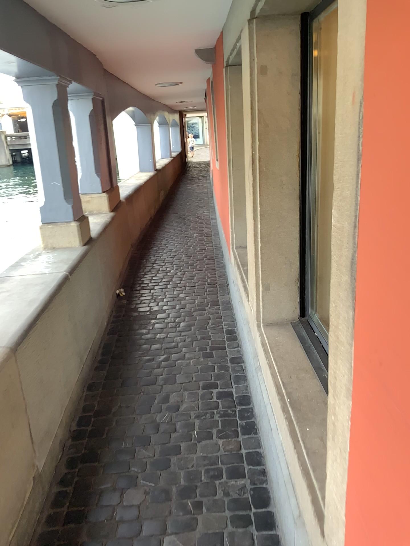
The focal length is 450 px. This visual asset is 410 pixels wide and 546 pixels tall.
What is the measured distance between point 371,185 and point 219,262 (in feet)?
14.1

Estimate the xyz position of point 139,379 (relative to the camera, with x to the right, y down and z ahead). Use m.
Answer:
(-0.40, 0.69, 2.80)

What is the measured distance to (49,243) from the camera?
318 cm

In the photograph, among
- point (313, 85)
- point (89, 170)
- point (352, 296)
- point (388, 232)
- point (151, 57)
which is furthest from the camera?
point (89, 170)

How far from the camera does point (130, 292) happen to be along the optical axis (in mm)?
4332

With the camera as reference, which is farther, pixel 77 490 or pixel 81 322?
pixel 81 322

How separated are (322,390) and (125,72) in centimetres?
440

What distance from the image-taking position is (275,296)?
7.21 feet

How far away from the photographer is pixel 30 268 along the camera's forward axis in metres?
2.73

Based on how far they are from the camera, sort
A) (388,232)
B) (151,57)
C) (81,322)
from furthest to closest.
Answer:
(151,57) > (81,322) > (388,232)

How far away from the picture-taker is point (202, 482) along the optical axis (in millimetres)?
1961

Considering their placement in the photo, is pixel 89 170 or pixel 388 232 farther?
pixel 89 170

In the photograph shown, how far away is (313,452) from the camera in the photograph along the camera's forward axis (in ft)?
4.51

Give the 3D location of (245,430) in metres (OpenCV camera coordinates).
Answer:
(0.21, 0.82, 2.27)

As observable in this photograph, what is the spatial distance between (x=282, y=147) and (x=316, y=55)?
387mm

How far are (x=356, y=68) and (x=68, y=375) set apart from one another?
2.21 metres

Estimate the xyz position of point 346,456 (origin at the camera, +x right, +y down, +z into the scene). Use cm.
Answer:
(27, 36, 86)

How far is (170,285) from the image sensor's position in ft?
14.3

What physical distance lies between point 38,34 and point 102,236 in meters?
1.89

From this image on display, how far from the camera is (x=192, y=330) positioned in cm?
342

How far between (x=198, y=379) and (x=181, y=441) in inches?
22.2

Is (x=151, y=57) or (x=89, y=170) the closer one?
(x=151, y=57)

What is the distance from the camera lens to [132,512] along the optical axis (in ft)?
6.01
